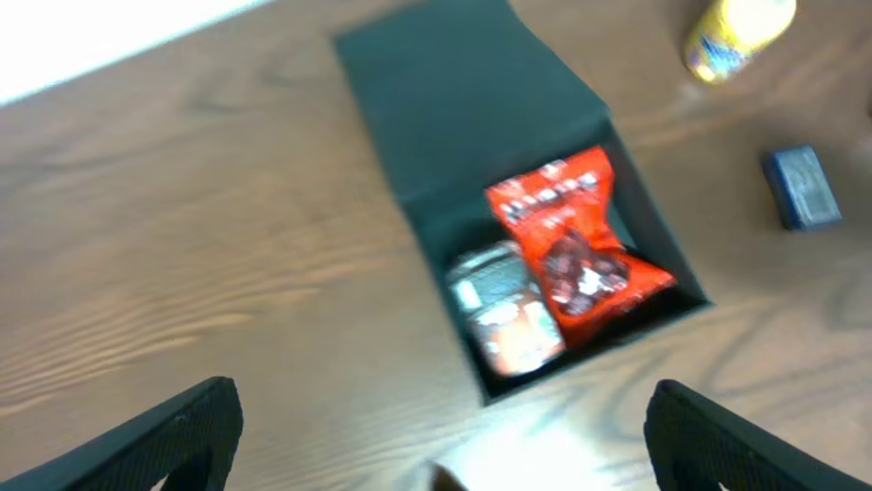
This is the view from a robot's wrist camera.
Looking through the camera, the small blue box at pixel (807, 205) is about 41.0 centimeters away.
